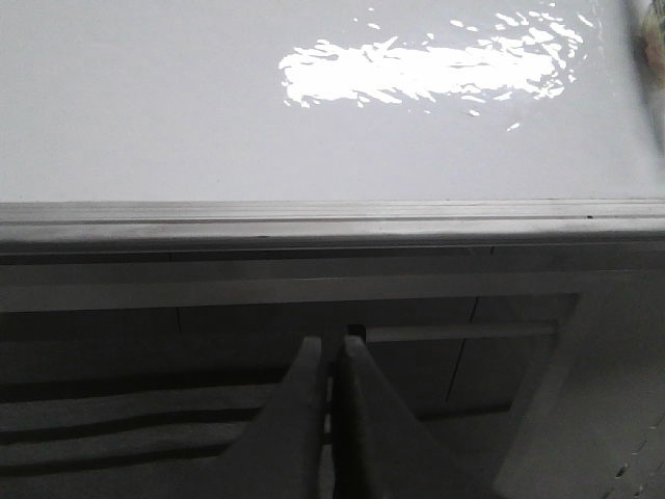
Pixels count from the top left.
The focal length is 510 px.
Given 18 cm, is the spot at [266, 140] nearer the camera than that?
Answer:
no
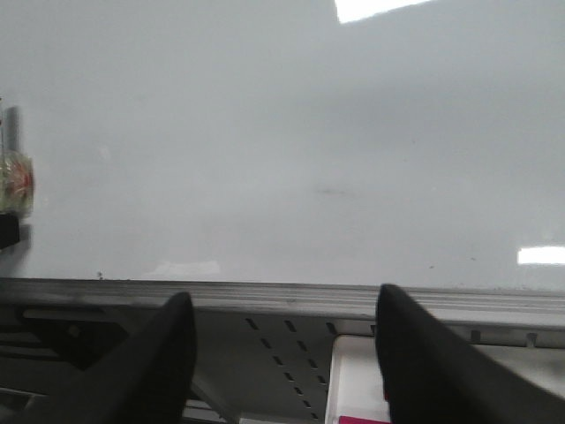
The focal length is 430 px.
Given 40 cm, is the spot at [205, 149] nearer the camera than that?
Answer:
yes
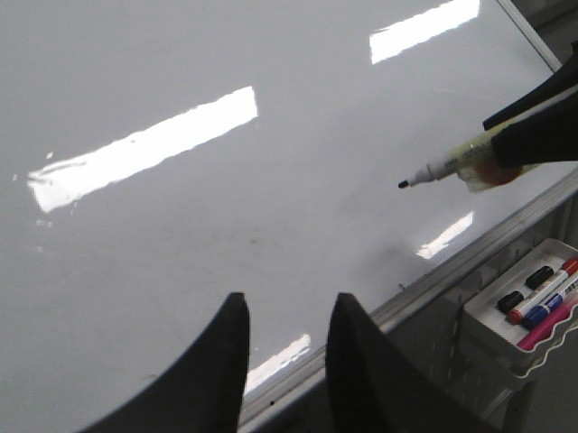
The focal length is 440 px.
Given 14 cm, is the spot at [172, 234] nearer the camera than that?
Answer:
no
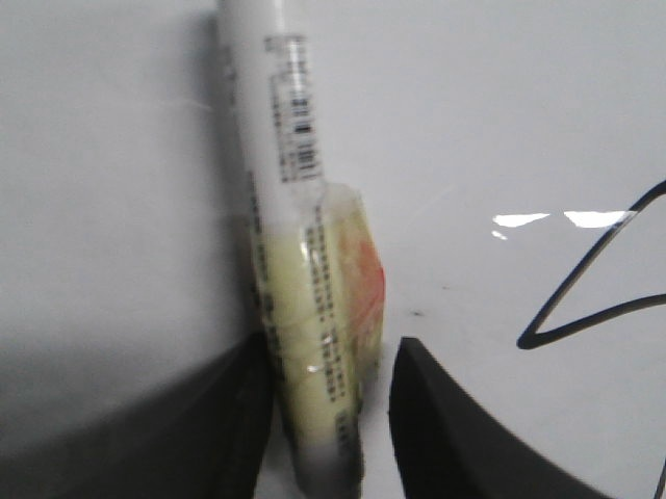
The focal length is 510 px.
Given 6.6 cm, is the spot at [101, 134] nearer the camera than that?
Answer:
no
